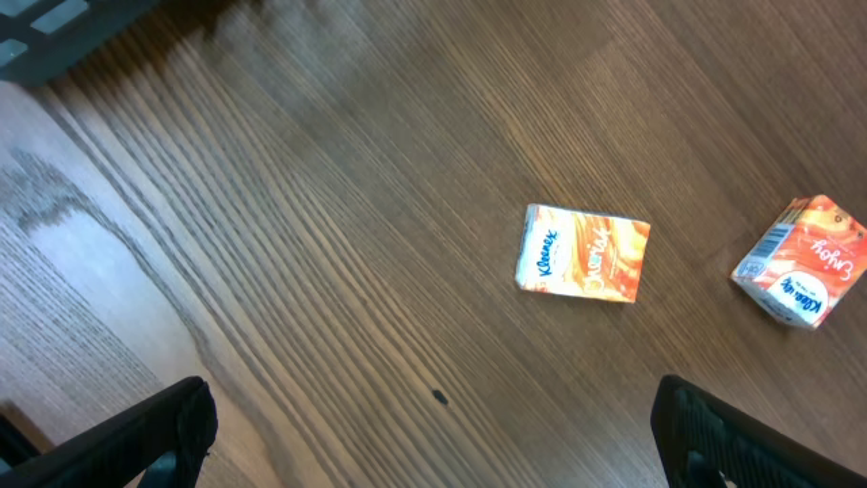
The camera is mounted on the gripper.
[INFO] width (the orange tissue pack @ (583, 248)): 5.1 cm
[INFO] the orange tissue pack @ (583, 248) estimated length: 7.3 cm
[INFO] range to the orange tissue pack @ (583, 248): 26.3 cm
